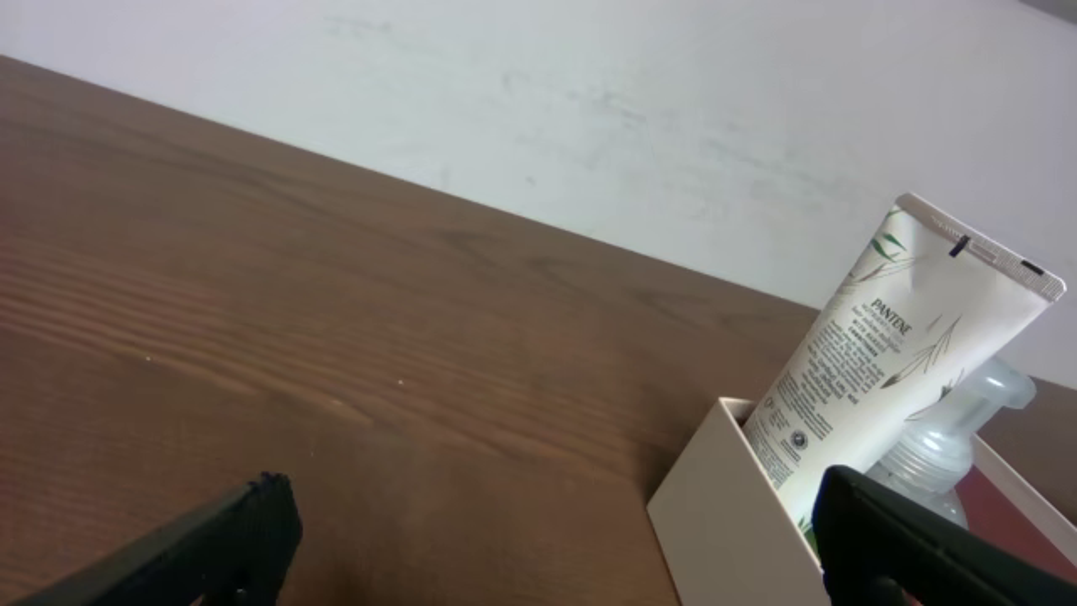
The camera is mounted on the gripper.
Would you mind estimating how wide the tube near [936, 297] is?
2.3 inches

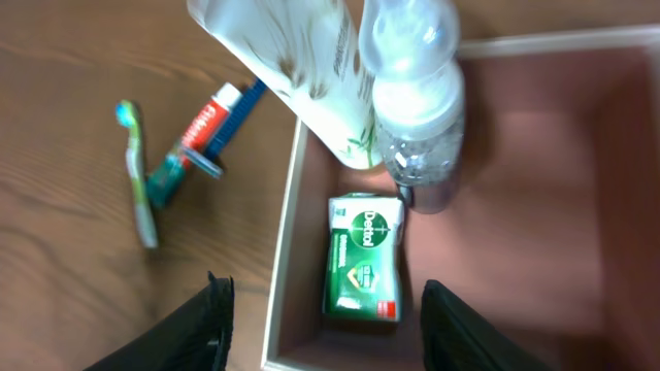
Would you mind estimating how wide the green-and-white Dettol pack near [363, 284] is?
1.9 inches

